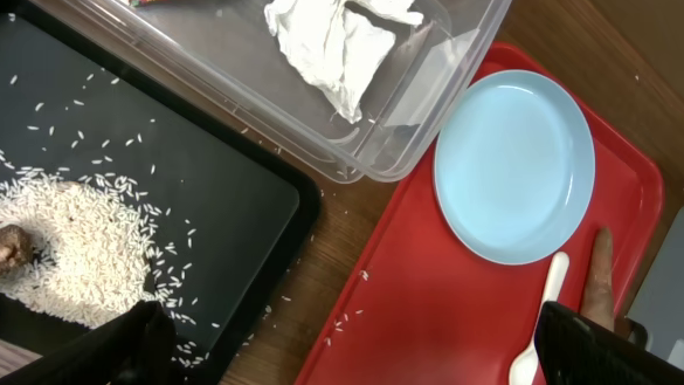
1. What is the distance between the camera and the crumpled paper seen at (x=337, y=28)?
28.7 centimetres
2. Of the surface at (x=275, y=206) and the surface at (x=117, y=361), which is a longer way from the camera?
The surface at (x=275, y=206)
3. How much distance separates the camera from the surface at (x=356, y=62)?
29.5 centimetres
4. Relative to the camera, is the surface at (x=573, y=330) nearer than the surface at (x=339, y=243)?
Yes
